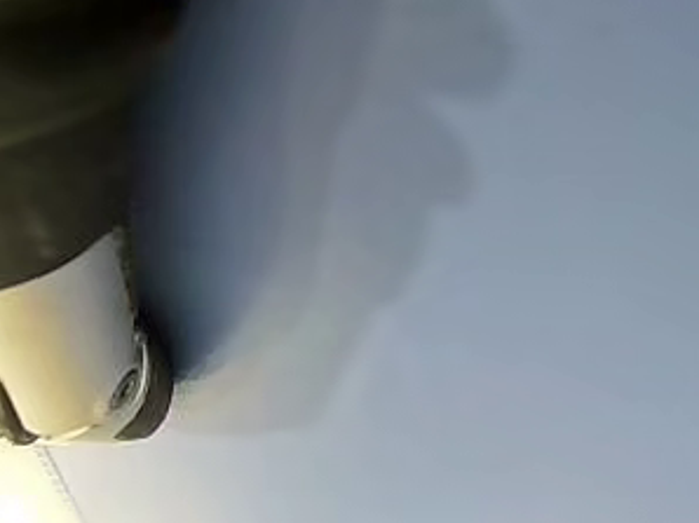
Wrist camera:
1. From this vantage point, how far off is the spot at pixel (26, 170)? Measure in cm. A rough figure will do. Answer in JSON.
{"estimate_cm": 8}
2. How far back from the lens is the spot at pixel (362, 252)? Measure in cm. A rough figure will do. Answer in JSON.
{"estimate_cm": 9}
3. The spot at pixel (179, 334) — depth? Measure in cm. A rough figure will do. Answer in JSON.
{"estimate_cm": 12}
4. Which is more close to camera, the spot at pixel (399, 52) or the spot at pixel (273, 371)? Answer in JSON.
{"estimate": "spot at pixel (399, 52)"}
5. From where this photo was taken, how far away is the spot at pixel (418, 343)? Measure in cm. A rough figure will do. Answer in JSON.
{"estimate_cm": 10}
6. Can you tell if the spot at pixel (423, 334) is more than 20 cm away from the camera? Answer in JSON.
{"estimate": false}
